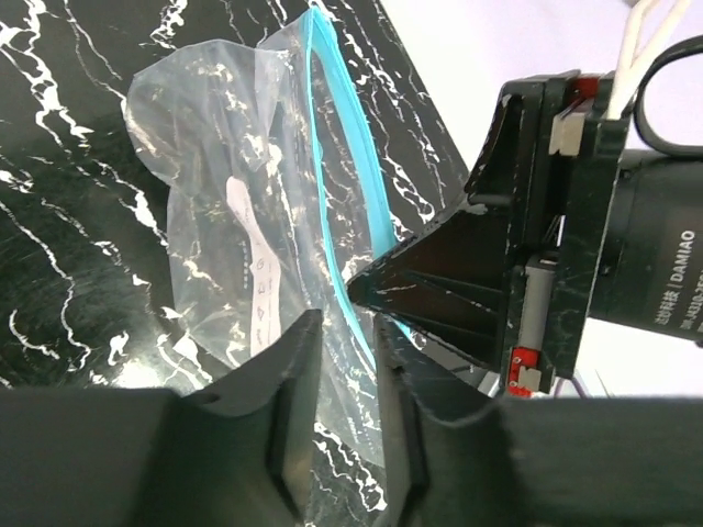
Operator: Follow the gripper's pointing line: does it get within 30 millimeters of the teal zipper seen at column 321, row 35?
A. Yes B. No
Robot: B
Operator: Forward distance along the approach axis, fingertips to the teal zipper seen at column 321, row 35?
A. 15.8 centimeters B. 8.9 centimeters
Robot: B
